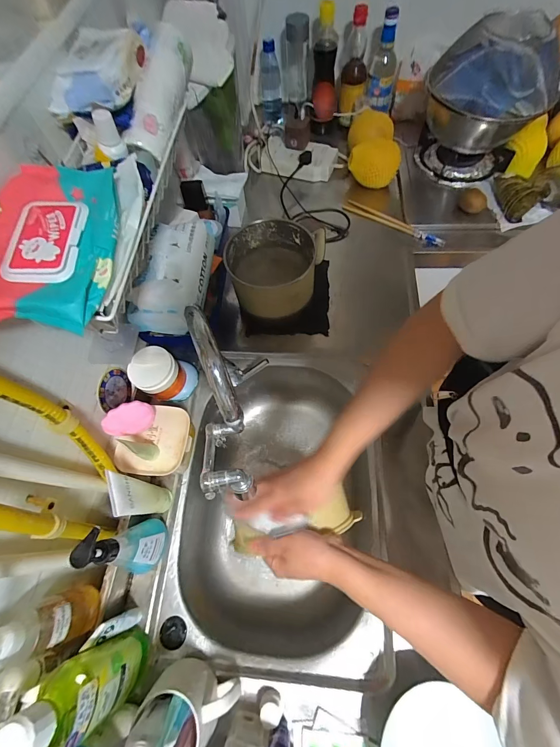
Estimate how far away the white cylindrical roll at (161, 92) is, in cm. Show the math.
Opposite edges: (178, 31), (138, 149)
True span ≈ 16.1 cm
Span in the image = √((178 − 138)² + (149 − 31)²) = 125 px
Focal length ≈ 320 px
Distance = focal length × true span ÷ span in the image = 320 × 16.1 ÷ 125 = 41.2 cm
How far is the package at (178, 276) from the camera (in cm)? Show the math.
Opposite edges: (196, 218), (171, 335)
True span ≈ 20.4 cm
Span in the image = √((196 − 171)² + (335 − 218)²) = 120 px
Distance = focal length × true span ÷ span in the image = 320 × 20.4 ÷ 120 = 54.4 cm
